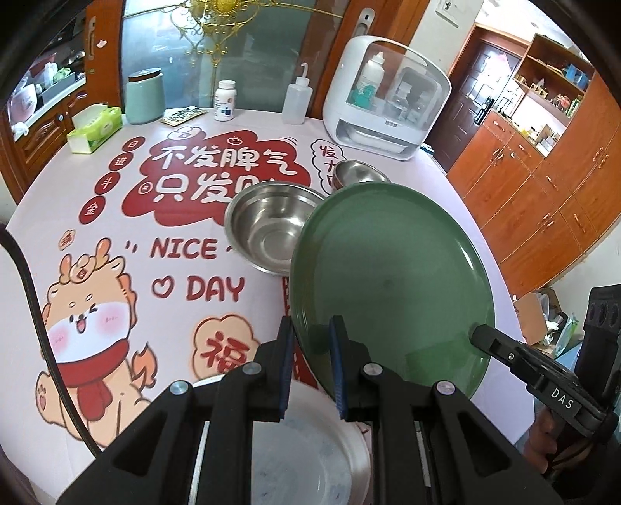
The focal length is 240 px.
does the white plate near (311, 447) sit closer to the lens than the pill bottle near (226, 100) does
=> yes
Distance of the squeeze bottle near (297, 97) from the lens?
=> approximately 0.478 meters
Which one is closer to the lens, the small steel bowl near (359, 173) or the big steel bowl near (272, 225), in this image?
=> the big steel bowl
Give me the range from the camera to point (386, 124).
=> approximately 0.459 meters
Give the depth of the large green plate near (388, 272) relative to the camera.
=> approximately 0.155 meters
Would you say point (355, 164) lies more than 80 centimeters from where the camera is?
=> no
